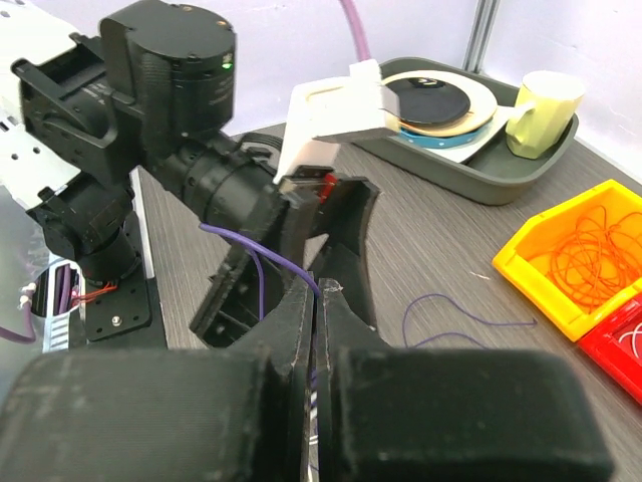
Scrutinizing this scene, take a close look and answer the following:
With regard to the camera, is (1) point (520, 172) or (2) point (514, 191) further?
(1) point (520, 172)

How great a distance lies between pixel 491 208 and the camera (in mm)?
560

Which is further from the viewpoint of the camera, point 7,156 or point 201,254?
point 201,254

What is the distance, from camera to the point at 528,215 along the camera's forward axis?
1.803 feet

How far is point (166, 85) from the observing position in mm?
201

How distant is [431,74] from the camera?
692mm

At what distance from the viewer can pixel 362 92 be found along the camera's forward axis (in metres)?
0.202

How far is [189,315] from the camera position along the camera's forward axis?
0.458 meters

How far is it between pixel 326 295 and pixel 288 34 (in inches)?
26.89

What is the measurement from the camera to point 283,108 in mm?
782

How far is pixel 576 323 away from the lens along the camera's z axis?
1.292 ft

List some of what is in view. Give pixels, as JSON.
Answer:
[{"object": "purple strand", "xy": [261, 250]}]

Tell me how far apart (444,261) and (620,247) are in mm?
216

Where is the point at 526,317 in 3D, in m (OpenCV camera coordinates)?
(0.232, 0.088, 0.445)

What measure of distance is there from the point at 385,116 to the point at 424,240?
34.5 centimetres

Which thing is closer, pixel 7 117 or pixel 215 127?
pixel 215 127

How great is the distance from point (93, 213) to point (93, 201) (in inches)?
0.48

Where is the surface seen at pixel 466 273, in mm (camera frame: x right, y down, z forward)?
(180, 41, 487)
